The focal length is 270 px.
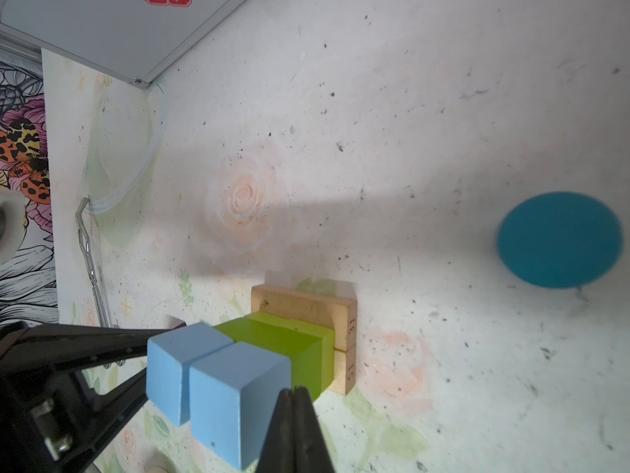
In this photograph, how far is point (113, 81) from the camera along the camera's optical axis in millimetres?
326

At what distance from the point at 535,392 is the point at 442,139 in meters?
0.113

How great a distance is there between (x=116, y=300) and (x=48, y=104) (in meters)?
0.406

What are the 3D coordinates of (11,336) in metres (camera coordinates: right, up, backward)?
(-0.159, -0.048, -0.123)

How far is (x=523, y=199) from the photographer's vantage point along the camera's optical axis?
0.123m

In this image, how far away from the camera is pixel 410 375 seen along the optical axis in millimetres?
146

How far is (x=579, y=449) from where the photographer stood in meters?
0.113

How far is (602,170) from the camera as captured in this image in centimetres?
11.1

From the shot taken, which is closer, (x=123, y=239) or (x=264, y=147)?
(x=264, y=147)

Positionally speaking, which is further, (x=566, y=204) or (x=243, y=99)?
(x=243, y=99)

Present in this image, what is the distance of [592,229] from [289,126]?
0.513ft

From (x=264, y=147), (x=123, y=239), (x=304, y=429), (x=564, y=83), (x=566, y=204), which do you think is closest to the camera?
(x=304, y=429)

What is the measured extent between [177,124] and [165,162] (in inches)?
1.54

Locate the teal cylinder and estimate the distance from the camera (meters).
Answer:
(558, 240), 0.093 meters

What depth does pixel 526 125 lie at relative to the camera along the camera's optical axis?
12.2 cm

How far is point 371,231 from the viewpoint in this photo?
15.6cm

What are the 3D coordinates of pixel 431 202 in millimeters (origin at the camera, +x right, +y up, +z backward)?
(58, 15, -140)

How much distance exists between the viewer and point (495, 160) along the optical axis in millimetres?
128
